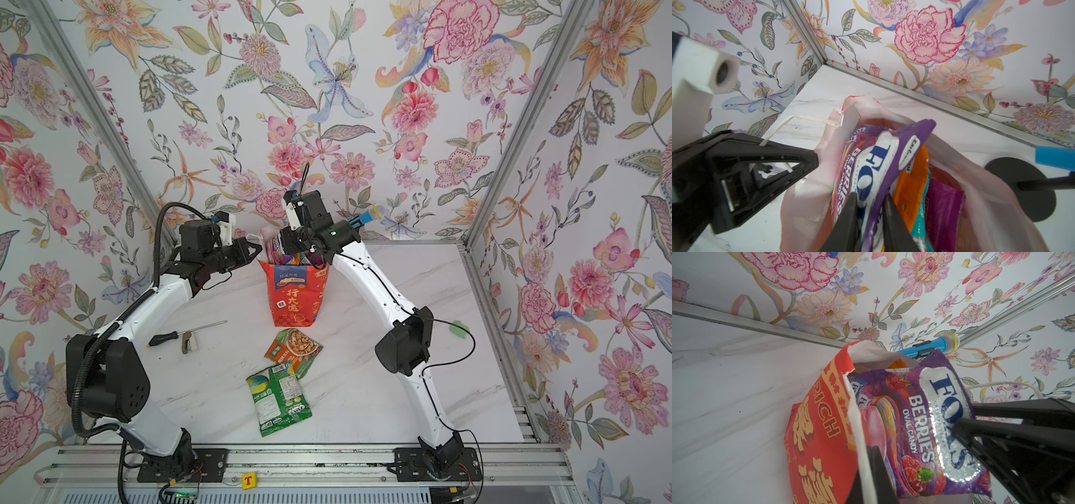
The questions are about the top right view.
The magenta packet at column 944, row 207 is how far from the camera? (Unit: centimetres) 17.7 centimetres.
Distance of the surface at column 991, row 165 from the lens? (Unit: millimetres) Depth: 313 millimetres.
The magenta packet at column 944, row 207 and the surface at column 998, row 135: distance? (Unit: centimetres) 29.2 centimetres or so.
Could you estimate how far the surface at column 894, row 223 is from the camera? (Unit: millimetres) Roughly 67 millimetres from the viewpoint.
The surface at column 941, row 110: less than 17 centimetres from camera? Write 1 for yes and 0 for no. 0
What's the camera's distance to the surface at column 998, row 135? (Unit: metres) Close to 0.349 metres.
